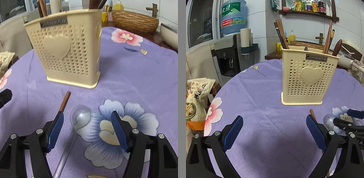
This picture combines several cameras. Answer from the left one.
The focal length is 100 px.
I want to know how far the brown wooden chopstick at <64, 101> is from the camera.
18.3 centimeters.
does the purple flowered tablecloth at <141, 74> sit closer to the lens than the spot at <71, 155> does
No.
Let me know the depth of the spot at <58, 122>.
9.6 centimeters.
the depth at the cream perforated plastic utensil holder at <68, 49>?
14.6 centimeters.
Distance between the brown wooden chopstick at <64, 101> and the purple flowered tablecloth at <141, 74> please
20.0 centimeters.
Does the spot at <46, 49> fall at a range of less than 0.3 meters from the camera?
Yes.
